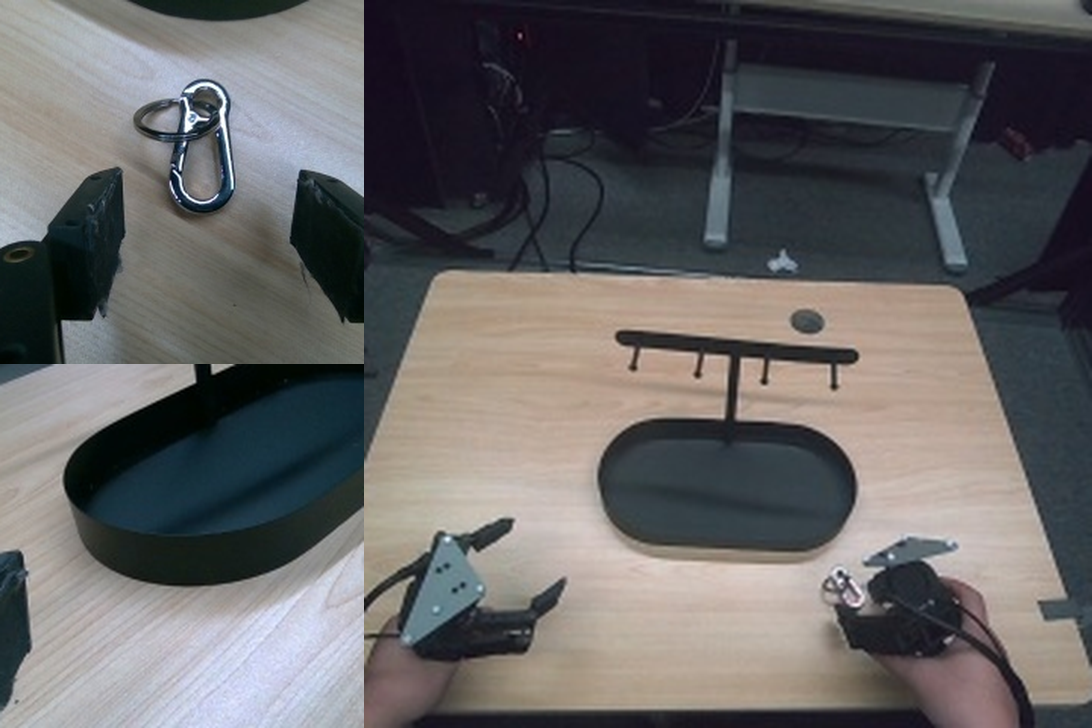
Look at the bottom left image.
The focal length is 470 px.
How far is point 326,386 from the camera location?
389 millimetres

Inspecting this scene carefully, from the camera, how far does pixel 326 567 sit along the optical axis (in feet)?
0.728

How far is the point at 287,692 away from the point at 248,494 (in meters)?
0.138

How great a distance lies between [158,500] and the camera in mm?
285

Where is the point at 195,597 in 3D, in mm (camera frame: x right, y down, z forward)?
(6, 24, 217)

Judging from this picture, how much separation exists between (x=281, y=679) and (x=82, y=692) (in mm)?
77

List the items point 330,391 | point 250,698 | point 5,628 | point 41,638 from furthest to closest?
point 330,391, point 41,638, point 250,698, point 5,628

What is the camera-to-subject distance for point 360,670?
17.6 cm

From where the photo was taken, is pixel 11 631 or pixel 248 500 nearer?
pixel 11 631

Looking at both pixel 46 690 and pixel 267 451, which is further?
pixel 267 451

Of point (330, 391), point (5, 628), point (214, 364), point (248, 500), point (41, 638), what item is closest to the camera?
point (5, 628)

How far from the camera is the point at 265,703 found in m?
0.170

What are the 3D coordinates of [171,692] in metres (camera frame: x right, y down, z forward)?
(-0.004, 0.056, 0.178)

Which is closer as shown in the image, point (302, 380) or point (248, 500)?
point (248, 500)

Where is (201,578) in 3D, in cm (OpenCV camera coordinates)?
(0.9, 1.5, 22.0)

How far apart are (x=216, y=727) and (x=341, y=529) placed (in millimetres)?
128

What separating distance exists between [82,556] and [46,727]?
10.2cm

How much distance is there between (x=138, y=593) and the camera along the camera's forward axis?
8.79 inches

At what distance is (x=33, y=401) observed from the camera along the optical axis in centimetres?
45.9

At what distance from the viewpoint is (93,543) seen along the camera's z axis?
23.9 centimetres

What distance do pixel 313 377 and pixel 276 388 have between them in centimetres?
3.5

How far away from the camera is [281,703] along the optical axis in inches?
6.66

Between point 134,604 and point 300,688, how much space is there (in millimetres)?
84
